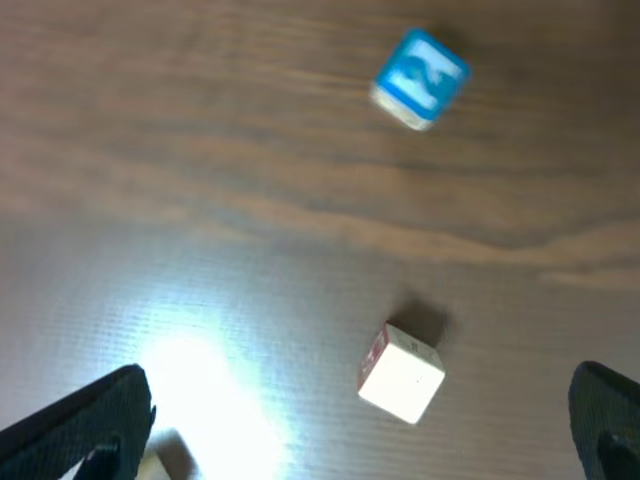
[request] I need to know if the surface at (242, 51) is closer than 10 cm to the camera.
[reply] Nope.
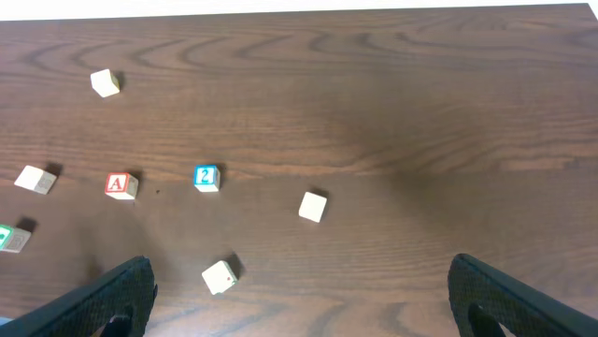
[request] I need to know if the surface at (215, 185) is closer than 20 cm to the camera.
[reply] Nope.
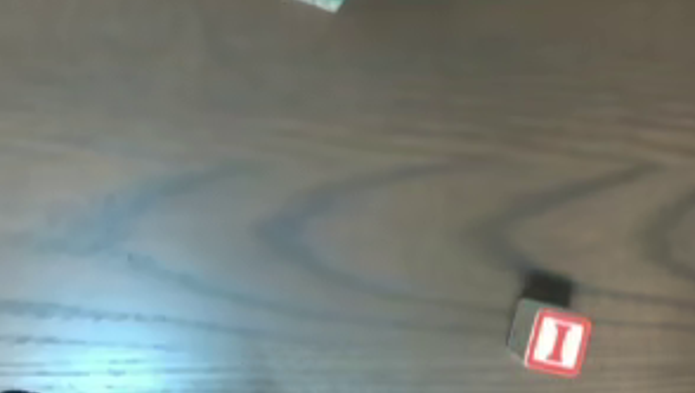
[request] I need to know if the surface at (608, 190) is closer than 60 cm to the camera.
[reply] Yep.
